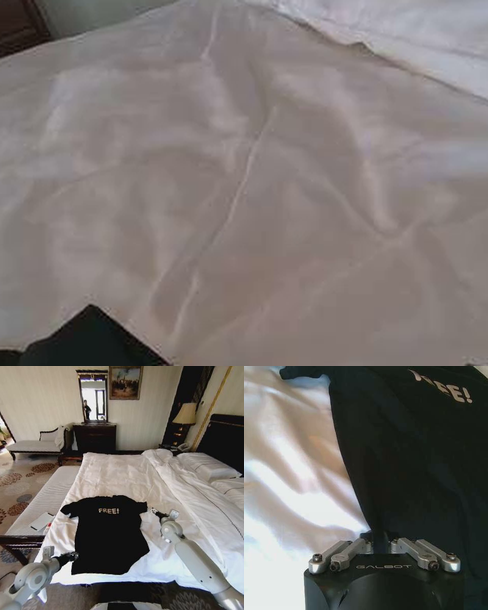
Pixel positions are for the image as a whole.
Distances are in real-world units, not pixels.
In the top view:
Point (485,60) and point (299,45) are 35.0 centimetres apart.
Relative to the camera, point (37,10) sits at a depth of 285.2 centimetres.
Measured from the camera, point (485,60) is 52.2 centimetres away.
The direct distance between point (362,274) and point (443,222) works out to 7.0 centimetres.
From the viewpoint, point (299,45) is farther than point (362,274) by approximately 46.7 centimetres.
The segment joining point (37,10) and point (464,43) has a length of 263.4 centimetres.
